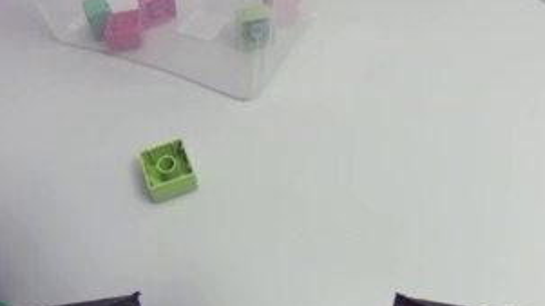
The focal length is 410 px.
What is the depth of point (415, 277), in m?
0.26
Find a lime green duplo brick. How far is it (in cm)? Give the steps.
Position in the image: (165, 163)
Edge pixels: (146, 178), (189, 164)
Apparent size = sqrt((189 - 146)^2 + (178 - 164)^2) = 45 px
Physical size: about 3.1 cm
Distance from the camera = focal length * physical size / apparent size = 410 * 3.1 / 45 = 28.2 cm
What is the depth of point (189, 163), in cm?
26.3
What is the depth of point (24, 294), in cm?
23.9
